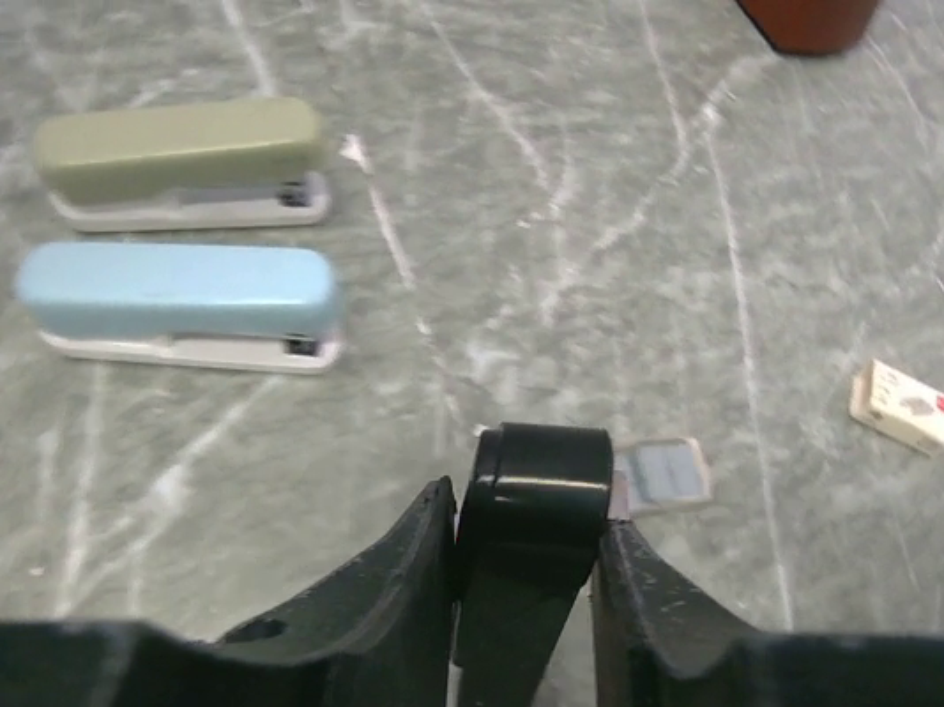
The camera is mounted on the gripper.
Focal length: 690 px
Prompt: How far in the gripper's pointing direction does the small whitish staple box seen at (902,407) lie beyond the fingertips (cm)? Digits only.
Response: 16.1

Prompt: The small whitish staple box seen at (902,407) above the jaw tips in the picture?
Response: yes

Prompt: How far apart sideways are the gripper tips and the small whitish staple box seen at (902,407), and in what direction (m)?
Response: right by 0.183

